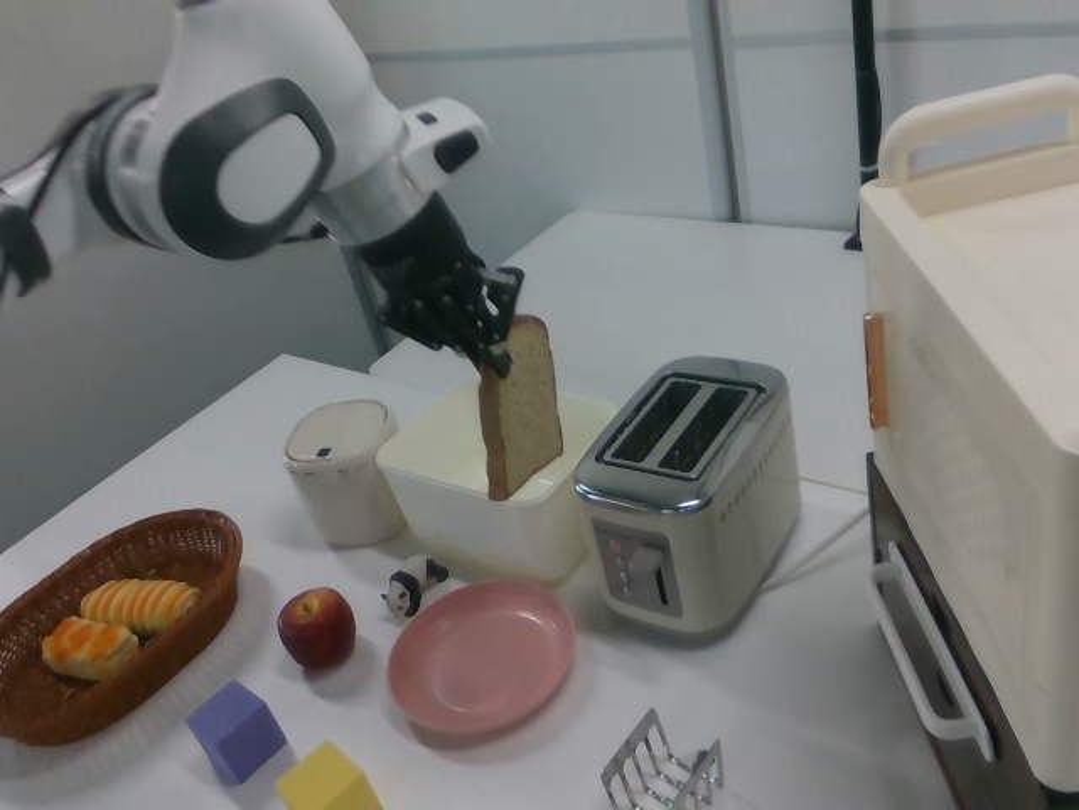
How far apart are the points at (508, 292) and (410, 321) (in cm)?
10.1
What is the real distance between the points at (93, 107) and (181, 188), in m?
0.14
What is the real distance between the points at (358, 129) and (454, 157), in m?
0.07
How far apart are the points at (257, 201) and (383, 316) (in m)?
0.22
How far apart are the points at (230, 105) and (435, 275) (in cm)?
19.5
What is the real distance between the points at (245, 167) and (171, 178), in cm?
4.1
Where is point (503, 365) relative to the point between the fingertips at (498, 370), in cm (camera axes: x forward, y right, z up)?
-1.8, 0.5, 0.3
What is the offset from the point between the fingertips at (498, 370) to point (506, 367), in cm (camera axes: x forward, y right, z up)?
-1.8, 0.8, 0.2
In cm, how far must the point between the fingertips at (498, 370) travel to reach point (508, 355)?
2.1
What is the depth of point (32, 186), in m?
0.62
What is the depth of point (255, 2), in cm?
58.4
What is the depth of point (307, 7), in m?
0.61
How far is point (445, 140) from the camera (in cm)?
68.7
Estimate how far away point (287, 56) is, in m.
0.60
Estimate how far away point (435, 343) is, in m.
0.81
